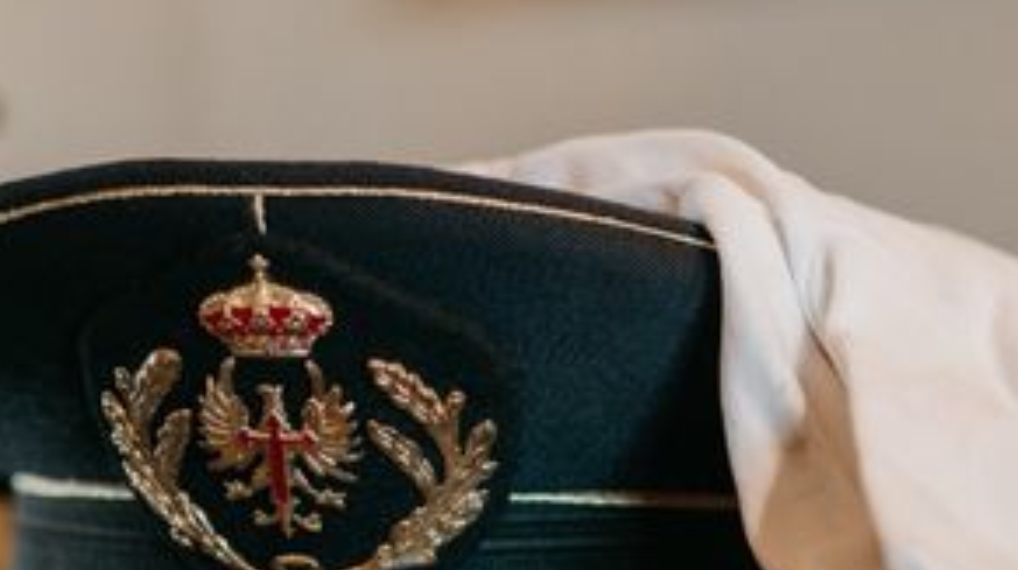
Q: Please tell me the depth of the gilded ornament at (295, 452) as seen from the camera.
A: 0.586 m
